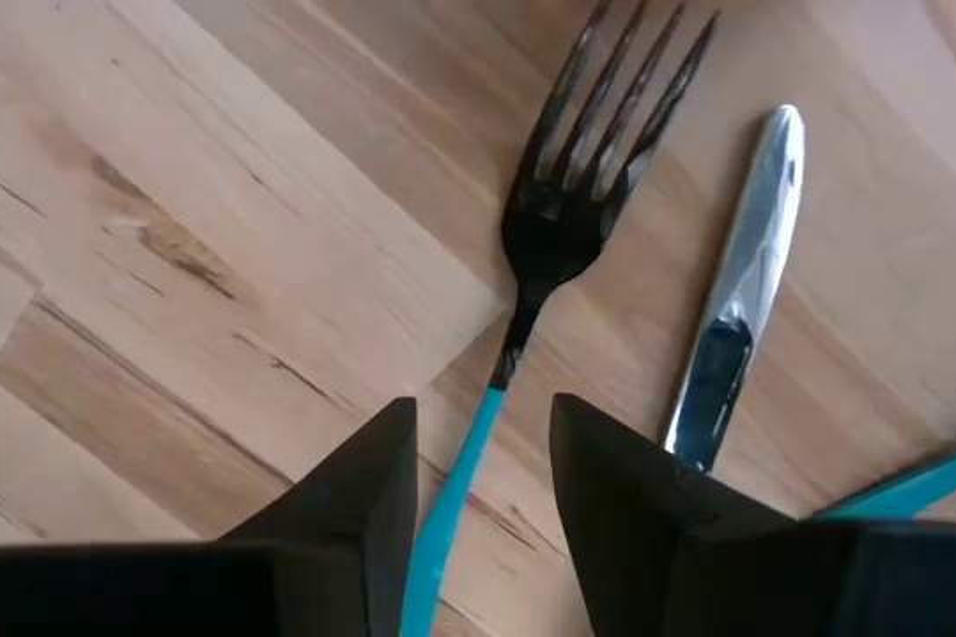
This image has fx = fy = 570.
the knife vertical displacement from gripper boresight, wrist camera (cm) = up by 1
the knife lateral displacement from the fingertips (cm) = right by 6
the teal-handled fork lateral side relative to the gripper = right
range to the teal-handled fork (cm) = 14
